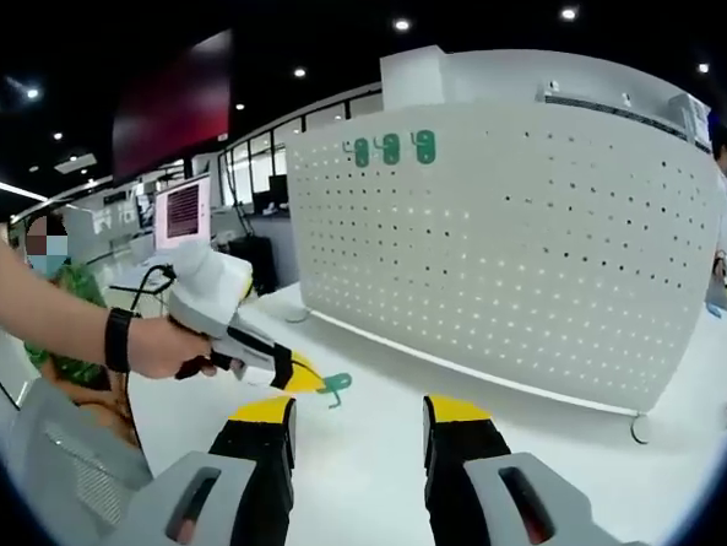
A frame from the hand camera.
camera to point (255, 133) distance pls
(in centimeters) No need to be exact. Somewhere near 479 centimeters.
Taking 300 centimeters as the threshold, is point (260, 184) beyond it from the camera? yes
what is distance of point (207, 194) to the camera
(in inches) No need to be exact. Close to 25 inches.
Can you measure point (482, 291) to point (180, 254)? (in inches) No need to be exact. I'd say 13 inches.
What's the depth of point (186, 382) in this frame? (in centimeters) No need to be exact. That's 33 centimeters.
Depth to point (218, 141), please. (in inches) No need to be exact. It's about 20 inches away.
